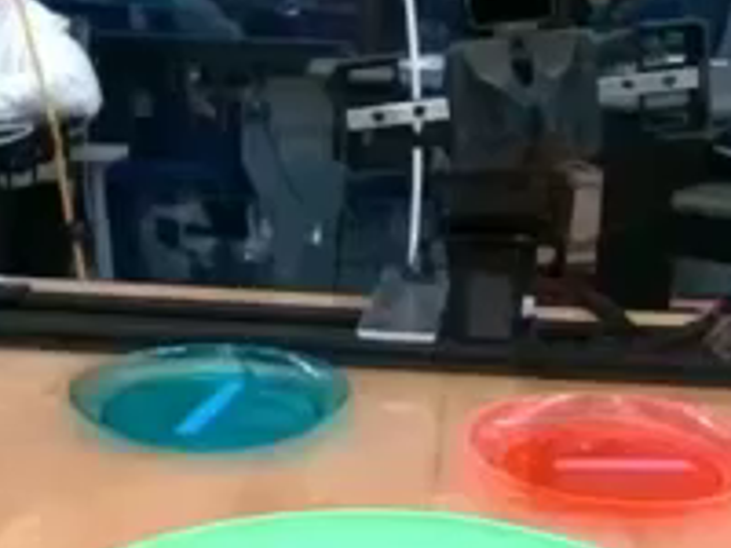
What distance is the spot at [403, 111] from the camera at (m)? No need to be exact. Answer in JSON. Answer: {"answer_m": 0.59}
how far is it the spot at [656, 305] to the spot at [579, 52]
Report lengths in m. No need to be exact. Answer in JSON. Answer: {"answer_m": 0.60}
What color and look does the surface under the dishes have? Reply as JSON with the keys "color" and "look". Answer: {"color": "light brown", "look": "wood-like"}
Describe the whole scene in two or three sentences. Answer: Two see-through dishes, one blue and one red, sit on a light brown surface, and the edge of something green shows at the bottom. Behind them is a black ledge below a dark, glassy area showing blurry shapes. A thin white cable hangs down toward a small grey block on the ledge.
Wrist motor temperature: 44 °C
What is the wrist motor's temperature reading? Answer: The wrist motor temperature reads 44 °C.
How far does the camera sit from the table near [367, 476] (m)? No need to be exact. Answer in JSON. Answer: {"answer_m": 0.59}
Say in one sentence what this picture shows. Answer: It shows colorful round dishes on a tan tabletop in front of a dark, glassy background.
